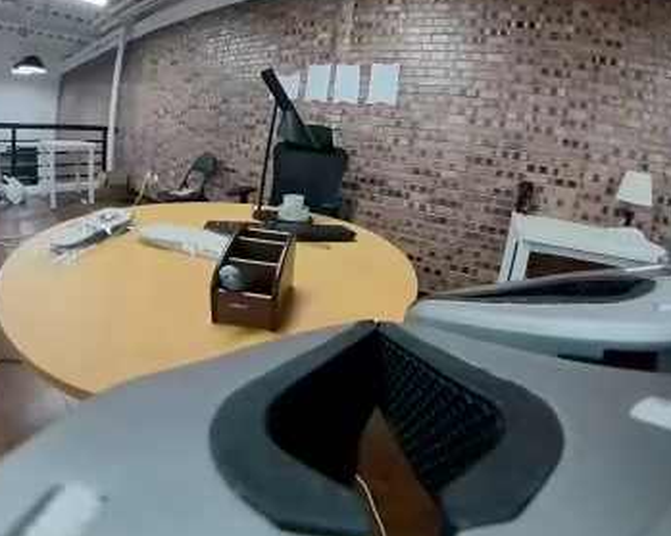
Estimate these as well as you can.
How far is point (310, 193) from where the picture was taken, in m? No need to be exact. Roughly 1.86 meters
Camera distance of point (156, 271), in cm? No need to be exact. Roughly 57 centimeters
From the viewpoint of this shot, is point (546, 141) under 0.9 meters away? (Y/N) N
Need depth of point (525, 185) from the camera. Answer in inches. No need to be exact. Roughly 57 inches
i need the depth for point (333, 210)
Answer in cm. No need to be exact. Roughly 150 centimeters
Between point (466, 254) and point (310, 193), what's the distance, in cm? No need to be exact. Roughly 112 centimeters
